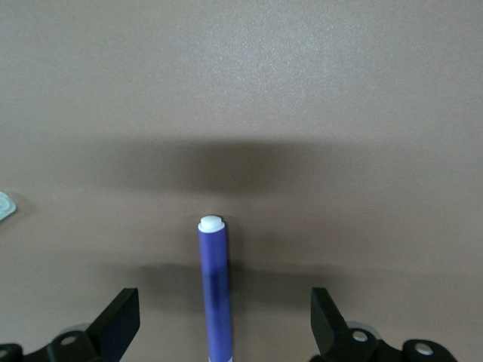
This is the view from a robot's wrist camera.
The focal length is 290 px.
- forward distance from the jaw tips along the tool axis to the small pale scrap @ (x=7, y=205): 15 mm
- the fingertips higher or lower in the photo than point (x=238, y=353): higher
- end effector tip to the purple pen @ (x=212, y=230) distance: 37 mm
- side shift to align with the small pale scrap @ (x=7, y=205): left: 132 mm
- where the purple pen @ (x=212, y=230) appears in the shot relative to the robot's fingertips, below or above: above
